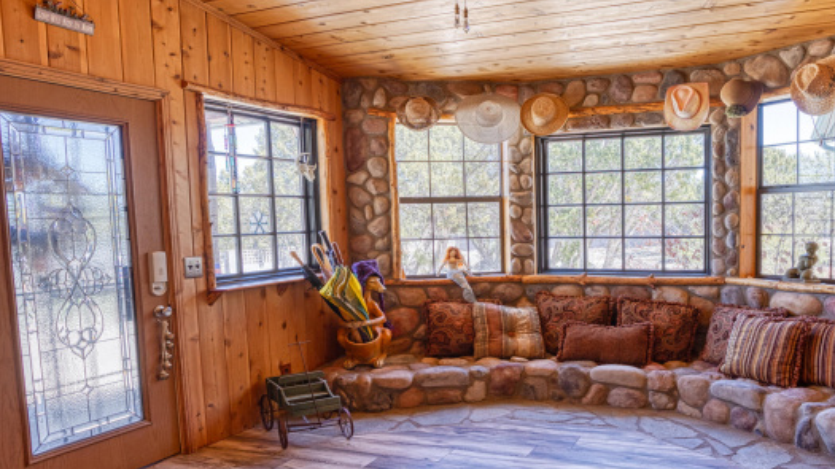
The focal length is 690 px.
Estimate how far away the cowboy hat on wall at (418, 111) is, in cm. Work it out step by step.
Edge pixels: (396, 113), (440, 113)
Physical size ≈ 32.0 cm
Apparent size = 440 - 396 = 44 px
Depth = focal length * physical size / apparent size = 690 * 32.0 / 44 = 501.8 cm
